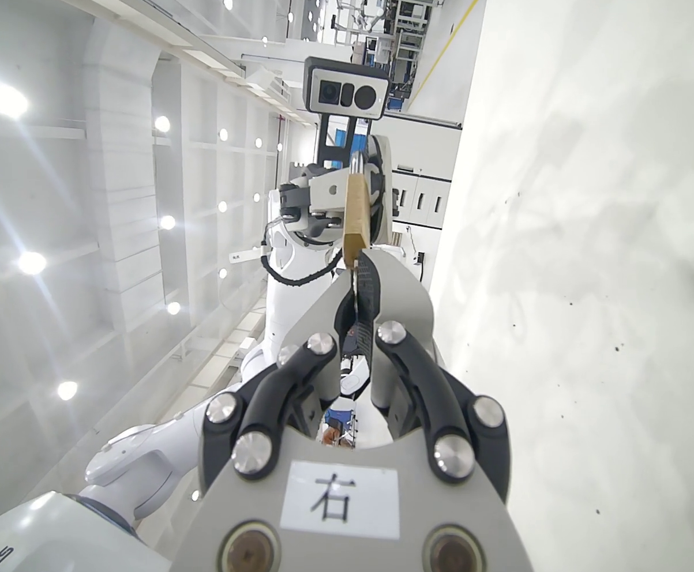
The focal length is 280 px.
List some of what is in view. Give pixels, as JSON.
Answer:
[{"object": "key", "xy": [356, 265]}, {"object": "brass lock", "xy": [356, 219]}]

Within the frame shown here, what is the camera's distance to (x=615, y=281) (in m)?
0.16

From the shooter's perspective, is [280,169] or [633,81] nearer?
[633,81]

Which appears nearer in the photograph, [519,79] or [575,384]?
[575,384]

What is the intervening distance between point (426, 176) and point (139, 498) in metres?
2.21

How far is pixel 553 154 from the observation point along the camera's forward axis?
0.22 metres

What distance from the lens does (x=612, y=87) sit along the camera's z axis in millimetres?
158

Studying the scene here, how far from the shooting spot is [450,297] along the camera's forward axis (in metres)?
0.43

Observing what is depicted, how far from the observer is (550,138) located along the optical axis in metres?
0.22

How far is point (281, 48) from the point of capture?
410.6 cm

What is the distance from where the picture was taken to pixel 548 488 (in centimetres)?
19.2

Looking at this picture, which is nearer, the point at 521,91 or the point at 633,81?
the point at 633,81

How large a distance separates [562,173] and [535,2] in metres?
0.21

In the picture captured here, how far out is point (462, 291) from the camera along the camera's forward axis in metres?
0.39

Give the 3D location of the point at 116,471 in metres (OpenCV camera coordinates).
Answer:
(-0.374, 0.305, 0.427)

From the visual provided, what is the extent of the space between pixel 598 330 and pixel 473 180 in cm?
27.7

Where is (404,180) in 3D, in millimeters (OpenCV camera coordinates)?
(453, -809, 2044)

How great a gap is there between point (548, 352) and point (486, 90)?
354 millimetres
